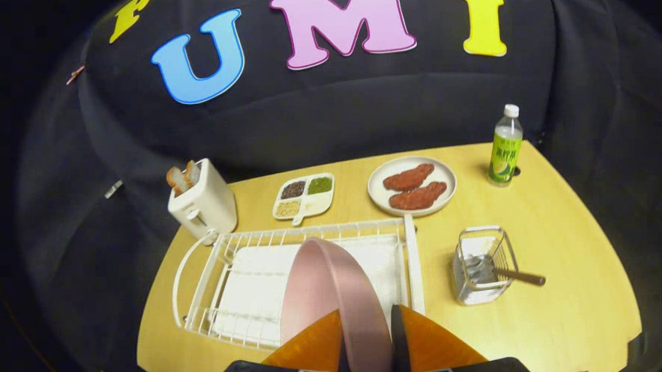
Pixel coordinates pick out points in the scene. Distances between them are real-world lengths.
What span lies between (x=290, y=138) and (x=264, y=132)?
0.081m

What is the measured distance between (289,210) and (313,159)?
0.243 meters

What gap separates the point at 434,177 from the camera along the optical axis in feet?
1.745

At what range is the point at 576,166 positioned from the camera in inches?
22.30

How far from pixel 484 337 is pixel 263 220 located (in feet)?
1.796

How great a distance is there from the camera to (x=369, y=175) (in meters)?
0.623

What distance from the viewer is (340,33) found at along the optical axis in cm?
50.5

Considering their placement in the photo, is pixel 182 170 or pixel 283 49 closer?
pixel 283 49

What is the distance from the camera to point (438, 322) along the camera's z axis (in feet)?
0.916

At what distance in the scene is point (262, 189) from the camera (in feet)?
2.310

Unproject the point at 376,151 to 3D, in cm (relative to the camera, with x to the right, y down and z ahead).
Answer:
(13.7, -12.3, 73.6)

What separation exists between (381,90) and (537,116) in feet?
1.943

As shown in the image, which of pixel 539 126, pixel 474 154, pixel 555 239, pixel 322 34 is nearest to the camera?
pixel 555 239

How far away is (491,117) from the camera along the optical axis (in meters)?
0.640

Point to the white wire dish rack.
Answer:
[222, 267]

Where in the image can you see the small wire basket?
(483, 267)

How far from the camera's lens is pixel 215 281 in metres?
0.473

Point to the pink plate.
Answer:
(341,290)

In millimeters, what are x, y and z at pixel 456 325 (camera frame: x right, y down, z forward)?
(173, 232, 263)

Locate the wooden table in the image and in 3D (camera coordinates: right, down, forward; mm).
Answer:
[566, 319], at (345, 228, 179)

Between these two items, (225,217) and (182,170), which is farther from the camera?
(182,170)
